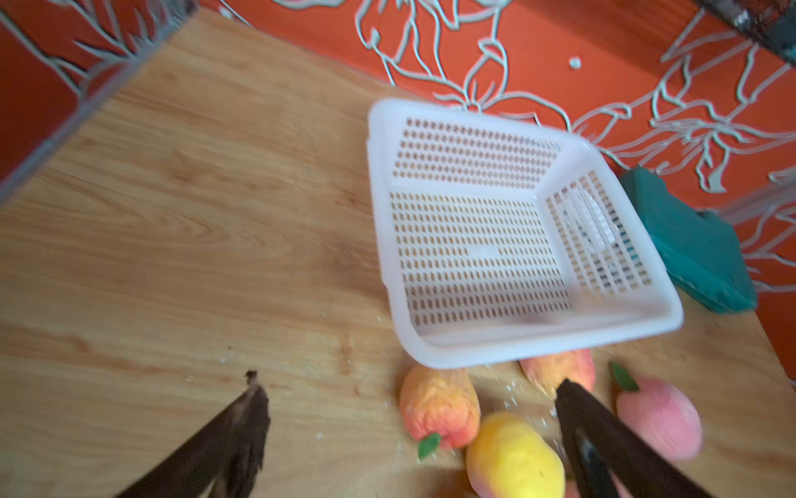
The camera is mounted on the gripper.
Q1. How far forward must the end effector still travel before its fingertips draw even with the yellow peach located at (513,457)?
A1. About 7 centimeters

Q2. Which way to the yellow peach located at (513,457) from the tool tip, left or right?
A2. Right

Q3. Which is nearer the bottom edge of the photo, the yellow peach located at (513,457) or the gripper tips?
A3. The yellow peach located at (513,457)

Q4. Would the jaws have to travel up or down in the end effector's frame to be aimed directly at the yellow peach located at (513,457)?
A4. Down

